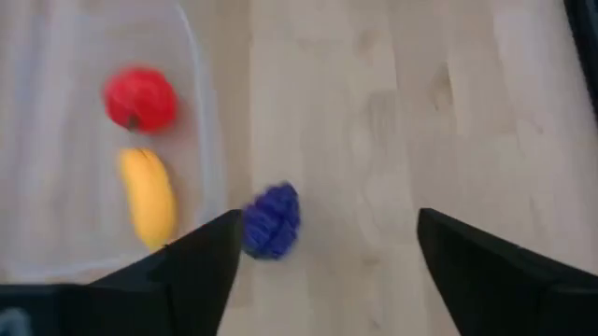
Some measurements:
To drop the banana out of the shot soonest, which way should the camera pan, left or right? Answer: Right.
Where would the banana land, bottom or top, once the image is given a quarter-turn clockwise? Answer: Top.
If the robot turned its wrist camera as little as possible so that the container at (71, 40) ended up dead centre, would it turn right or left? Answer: Left.
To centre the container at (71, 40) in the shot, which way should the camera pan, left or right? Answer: Left.
